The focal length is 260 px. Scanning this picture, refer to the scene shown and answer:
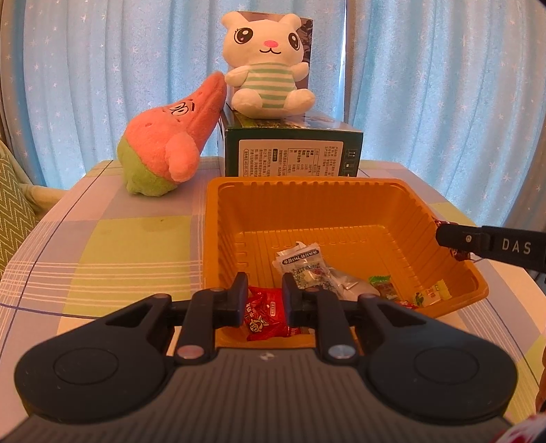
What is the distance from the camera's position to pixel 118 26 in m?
0.475

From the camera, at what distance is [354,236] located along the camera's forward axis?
0.341 m

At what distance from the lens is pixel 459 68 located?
1.633 ft

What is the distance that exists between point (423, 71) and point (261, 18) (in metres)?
0.482

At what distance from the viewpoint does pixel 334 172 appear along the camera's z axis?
0.381 m

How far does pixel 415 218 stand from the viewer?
0.306 m

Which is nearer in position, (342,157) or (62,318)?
(62,318)

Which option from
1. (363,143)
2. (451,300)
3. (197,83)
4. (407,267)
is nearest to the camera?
(451,300)

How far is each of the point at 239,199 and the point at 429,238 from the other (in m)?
0.243

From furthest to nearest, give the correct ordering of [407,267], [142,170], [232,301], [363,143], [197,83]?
1. [363,143]
2. [197,83]
3. [142,170]
4. [407,267]
5. [232,301]

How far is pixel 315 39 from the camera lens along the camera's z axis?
479mm

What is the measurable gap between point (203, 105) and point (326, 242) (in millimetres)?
303

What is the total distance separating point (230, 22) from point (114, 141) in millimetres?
621

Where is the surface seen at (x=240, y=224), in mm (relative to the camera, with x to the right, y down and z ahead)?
(-40, 3, 324)

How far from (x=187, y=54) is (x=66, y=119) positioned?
56.7 cm

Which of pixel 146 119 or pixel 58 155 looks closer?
pixel 146 119

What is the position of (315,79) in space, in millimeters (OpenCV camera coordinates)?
(102, -335, 539)

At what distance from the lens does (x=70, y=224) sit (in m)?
0.311

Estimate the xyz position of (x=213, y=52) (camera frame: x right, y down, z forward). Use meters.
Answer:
(-0.158, -0.456, 0.574)

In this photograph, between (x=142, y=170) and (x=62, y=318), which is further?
(x=142, y=170)

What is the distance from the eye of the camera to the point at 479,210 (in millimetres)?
728

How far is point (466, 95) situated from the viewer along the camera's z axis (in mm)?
524

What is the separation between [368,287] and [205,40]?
0.693 metres
